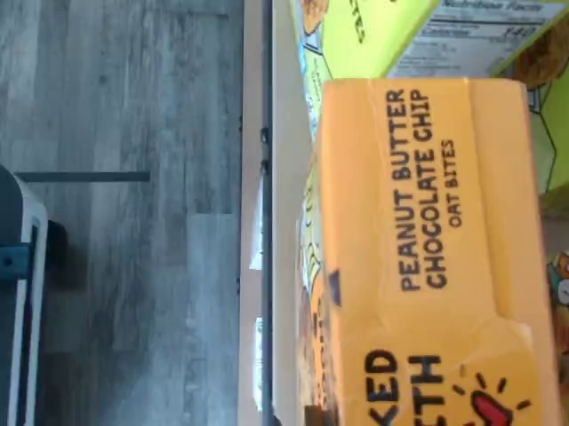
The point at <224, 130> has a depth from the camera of 106.5 centimeters.
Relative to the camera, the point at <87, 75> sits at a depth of 105.7 centimeters.
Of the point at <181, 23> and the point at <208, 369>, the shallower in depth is the point at <208, 369>.
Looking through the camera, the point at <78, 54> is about 106.5 centimeters away.
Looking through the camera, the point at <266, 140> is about 31.2 centimeters away.
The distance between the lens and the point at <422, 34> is 17.1 centimeters.
